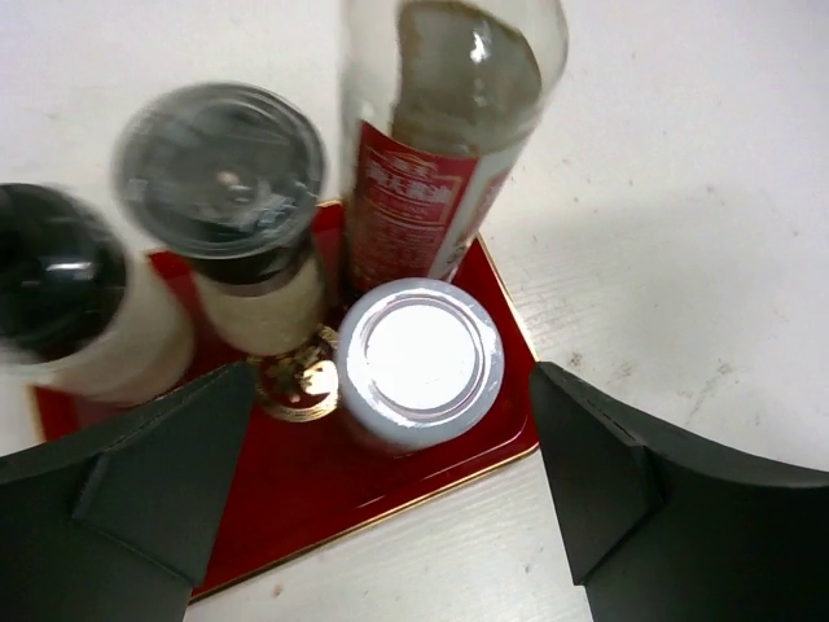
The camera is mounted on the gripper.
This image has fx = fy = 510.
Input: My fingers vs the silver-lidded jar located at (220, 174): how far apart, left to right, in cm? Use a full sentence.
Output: To line the gripper up with the silver-lidded jar located at (220, 174), it needs to move 5.1 cm to the left.
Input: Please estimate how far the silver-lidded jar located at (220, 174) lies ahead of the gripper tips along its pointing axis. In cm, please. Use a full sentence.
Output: Along where the gripper points, the separation between its tips and the silver-lidded jar located at (220, 174) is 4.7 cm.
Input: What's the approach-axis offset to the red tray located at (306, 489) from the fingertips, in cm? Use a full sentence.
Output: In the pointing direction, the distance still to close between the jaws and the red tray located at (306, 489) is 1.1 cm.
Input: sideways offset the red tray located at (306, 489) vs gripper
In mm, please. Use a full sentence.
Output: To be in line with the red tray located at (306, 489), the fingertips should slide 44 mm to the left.
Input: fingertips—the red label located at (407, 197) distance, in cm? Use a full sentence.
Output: From the end effector fingertips to the red label located at (407, 197) it is 5.7 cm.
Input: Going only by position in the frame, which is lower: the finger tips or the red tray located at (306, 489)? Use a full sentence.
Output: In the frame, the red tray located at (306, 489) appears lower than the finger tips.
